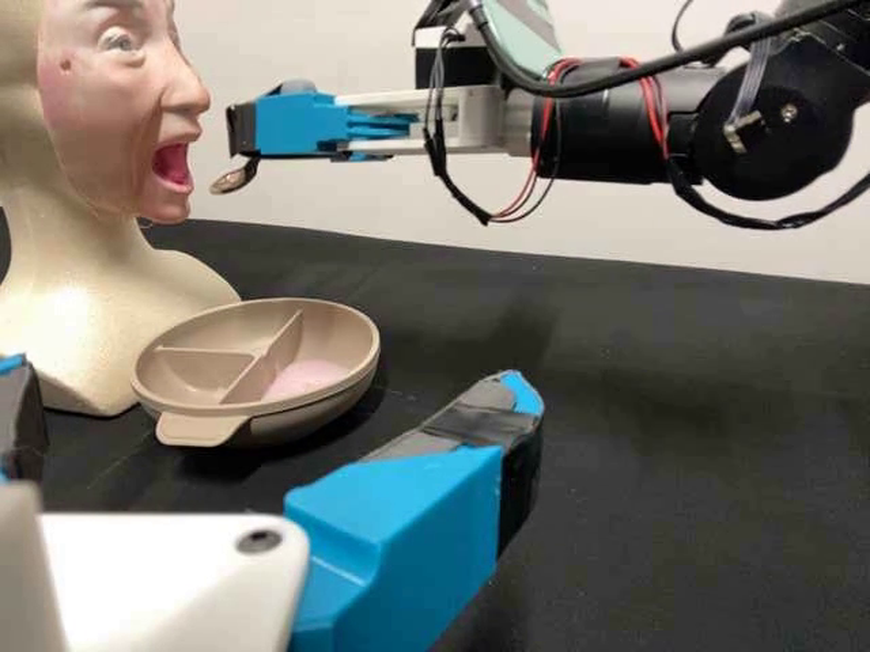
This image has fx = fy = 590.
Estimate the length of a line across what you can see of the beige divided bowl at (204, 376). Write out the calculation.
Actual size ≈ 15.4 cm
Edges: (133, 375), (374, 369)
Apparent size = sqrt((374 - 133)^2 + (375 - 369)^2) = 241 px
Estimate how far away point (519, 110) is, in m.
0.32
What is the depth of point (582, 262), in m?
0.66
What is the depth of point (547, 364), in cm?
47.3
